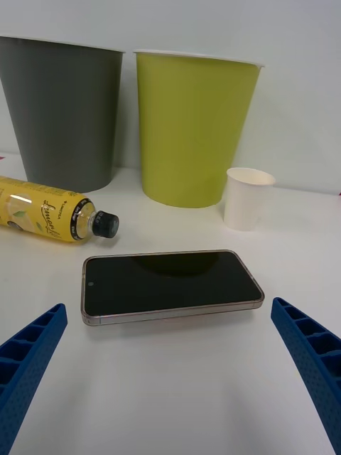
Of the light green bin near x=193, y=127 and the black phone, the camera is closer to the black phone.
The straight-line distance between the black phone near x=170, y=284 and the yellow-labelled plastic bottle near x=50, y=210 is 17.5cm.
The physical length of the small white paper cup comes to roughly 10.0cm.
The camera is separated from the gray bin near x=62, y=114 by 41.9cm.
